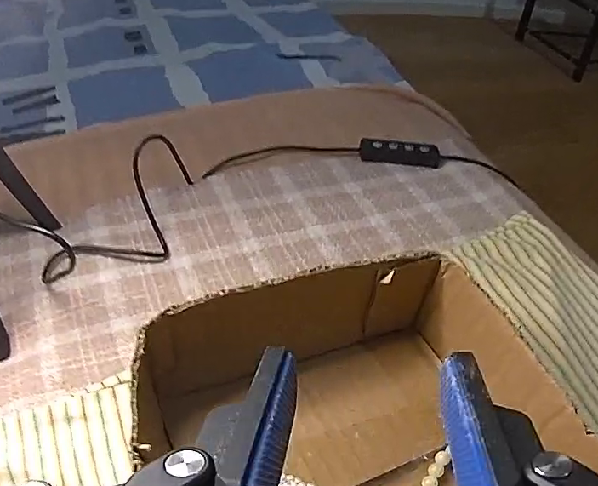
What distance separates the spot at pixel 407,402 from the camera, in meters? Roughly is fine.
I'd estimate 0.27 m.
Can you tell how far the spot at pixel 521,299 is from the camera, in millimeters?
Estimated at 327 mm.
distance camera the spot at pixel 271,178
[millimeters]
Around 408 mm.
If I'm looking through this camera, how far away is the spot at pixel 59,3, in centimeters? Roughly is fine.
It's about 73 cm away.
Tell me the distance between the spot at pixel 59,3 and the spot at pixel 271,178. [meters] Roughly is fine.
Looks like 0.60 m.
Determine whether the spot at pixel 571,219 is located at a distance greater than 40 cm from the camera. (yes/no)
Yes
